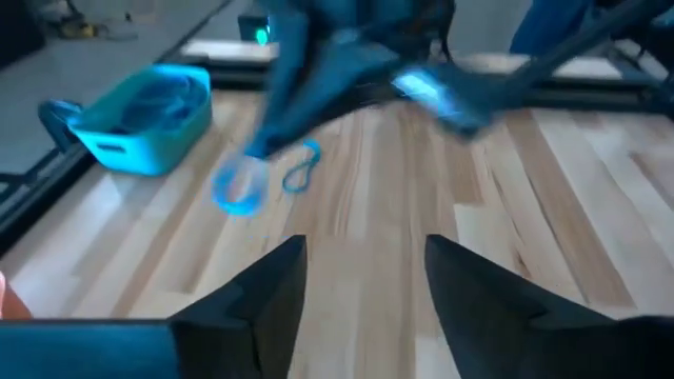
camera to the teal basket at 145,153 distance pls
~34.7 cm.
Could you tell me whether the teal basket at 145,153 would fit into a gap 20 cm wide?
Yes.
